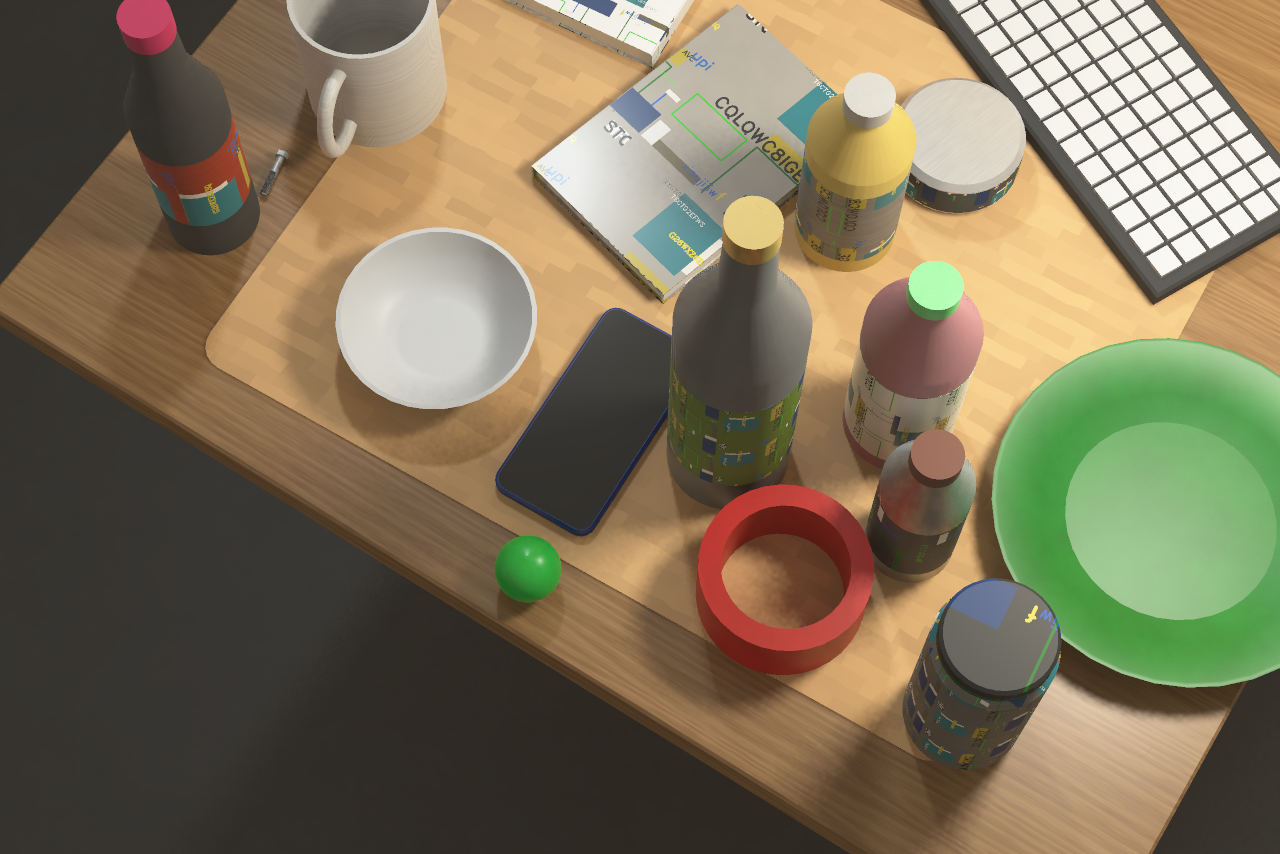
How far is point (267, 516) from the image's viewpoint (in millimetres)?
2359

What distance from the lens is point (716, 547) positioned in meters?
1.330

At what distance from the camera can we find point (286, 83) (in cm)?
150.6

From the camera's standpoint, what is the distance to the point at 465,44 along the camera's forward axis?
1.518 metres

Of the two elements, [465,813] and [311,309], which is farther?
[465,813]

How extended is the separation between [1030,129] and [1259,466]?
10.42 inches

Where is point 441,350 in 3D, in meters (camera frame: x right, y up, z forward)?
(-0.124, 0.048, 1.426)

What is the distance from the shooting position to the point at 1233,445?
140.4 centimetres

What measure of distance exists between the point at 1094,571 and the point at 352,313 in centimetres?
48.1

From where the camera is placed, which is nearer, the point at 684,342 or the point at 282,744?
the point at 684,342

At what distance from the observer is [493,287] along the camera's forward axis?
4.705 ft

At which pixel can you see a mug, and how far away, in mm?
[373,82], 1414 mm

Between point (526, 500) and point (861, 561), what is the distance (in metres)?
0.208

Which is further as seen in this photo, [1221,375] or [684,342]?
[1221,375]

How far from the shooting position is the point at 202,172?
4.471ft

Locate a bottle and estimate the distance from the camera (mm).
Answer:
(920, 506), 1275 mm

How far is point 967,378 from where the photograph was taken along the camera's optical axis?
1301 millimetres

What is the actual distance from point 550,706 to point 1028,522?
0.991 meters

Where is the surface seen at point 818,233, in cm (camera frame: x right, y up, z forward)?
(11.1, 12.1, 142.1)
